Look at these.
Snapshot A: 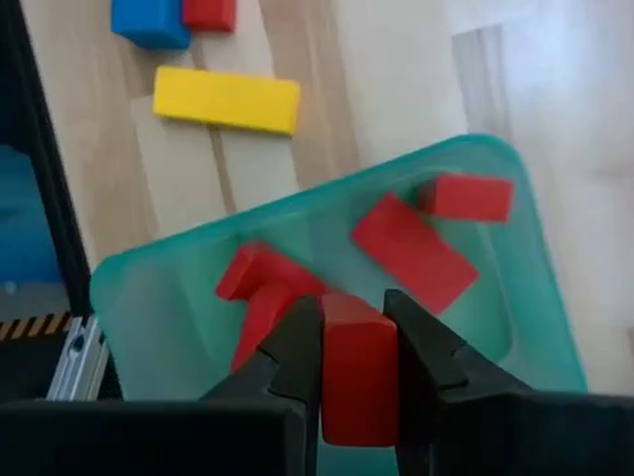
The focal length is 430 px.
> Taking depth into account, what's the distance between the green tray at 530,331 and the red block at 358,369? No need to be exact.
approx. 17 cm
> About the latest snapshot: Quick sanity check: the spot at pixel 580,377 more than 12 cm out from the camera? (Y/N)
Y
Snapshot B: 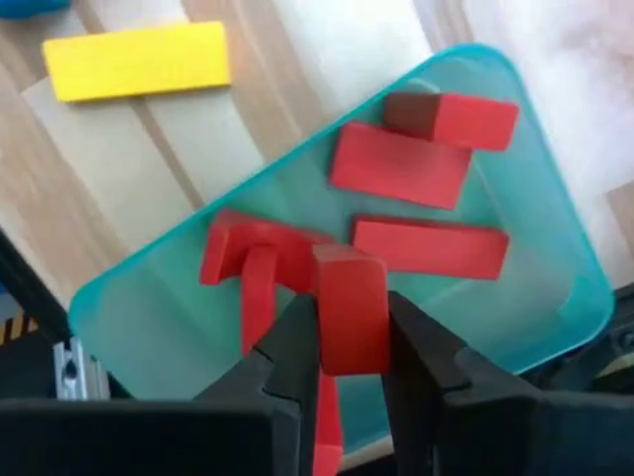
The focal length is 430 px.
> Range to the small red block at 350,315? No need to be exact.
approx. 9 cm
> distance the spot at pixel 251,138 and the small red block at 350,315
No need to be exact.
approx. 14 cm
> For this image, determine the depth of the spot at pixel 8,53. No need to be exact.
approx. 19 cm
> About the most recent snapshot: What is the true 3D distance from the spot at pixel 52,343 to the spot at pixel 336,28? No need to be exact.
approx. 23 cm
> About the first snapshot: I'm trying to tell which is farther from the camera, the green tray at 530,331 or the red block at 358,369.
the green tray
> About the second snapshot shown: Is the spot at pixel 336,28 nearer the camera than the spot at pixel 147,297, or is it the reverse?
the spot at pixel 336,28
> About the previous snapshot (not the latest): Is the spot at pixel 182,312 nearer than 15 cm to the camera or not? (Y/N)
N
